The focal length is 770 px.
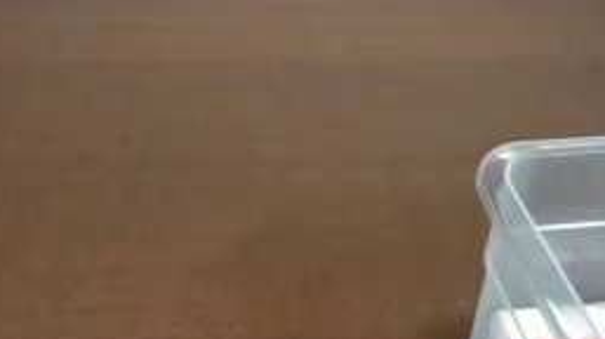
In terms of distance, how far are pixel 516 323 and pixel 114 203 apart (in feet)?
0.677

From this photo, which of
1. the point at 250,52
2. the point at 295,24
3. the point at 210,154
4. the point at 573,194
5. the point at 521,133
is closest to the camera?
the point at 573,194

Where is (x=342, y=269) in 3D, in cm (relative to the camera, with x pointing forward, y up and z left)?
(33.9, -4.5, -1.7)

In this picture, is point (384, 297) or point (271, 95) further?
point (271, 95)

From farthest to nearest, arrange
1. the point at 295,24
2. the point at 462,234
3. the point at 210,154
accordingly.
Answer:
the point at 295,24 → the point at 210,154 → the point at 462,234

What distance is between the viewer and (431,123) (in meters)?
0.438

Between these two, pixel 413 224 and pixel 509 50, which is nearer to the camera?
pixel 413 224

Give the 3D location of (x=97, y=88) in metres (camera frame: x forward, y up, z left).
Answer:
(0.447, 0.047, 0.121)

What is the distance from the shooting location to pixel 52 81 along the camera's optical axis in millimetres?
452

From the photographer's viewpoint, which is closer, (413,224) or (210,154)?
(413,224)

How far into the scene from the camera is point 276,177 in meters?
0.389

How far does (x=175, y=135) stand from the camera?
41.4 centimetres

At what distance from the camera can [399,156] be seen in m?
0.411

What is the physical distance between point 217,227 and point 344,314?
0.077 meters

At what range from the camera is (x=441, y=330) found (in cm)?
31.3

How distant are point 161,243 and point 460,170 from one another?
6.35 inches

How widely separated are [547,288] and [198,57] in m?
0.324

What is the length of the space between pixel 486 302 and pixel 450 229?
0.360 ft

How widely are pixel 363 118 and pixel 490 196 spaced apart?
0.213 m

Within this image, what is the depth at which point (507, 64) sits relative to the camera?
0.500 meters

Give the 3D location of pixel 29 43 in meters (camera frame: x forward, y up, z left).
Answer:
(0.487, 0.080, 0.175)

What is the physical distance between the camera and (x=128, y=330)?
0.987 ft

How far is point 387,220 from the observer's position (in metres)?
0.369
